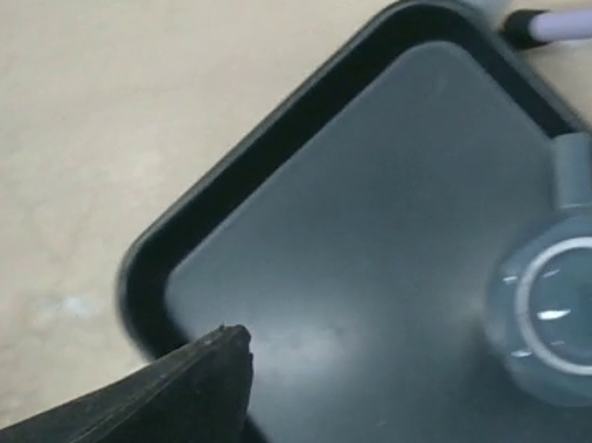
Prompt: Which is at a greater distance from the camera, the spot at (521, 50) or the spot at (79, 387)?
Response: The spot at (79, 387).

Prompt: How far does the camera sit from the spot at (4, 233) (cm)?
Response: 45.2 cm.

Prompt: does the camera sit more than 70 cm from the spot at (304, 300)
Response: Nope.

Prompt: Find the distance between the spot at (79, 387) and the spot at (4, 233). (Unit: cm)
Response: 10.1 cm.

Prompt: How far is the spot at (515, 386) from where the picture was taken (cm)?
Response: 33.6 cm.

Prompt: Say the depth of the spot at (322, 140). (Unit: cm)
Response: 38.8 cm.

